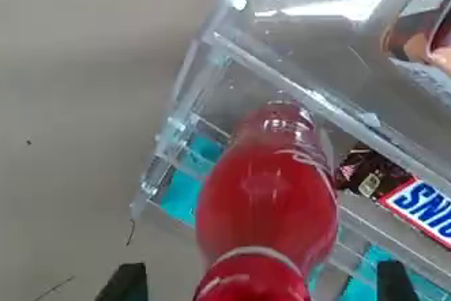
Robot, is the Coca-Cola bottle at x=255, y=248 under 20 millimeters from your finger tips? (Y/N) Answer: N.
